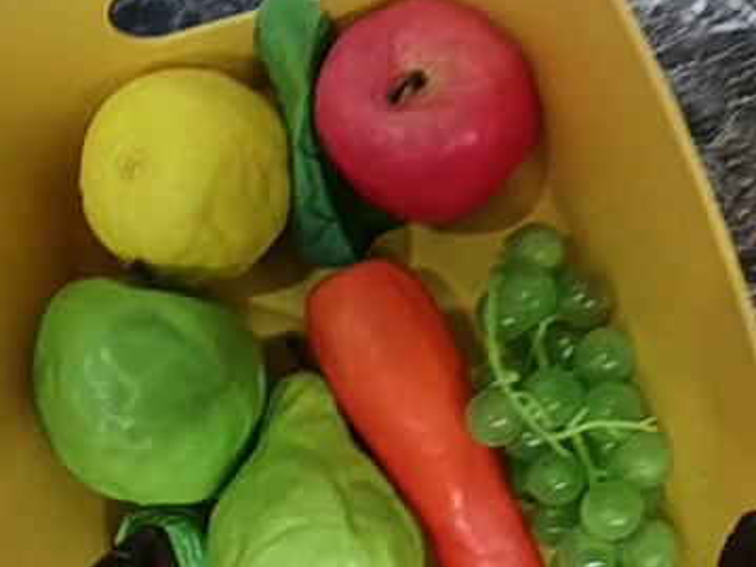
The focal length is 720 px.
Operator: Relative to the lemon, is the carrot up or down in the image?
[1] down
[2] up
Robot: 1
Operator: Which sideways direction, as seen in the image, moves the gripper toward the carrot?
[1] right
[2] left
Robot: 2
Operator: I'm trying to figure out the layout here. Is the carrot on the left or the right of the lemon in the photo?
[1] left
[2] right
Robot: 2
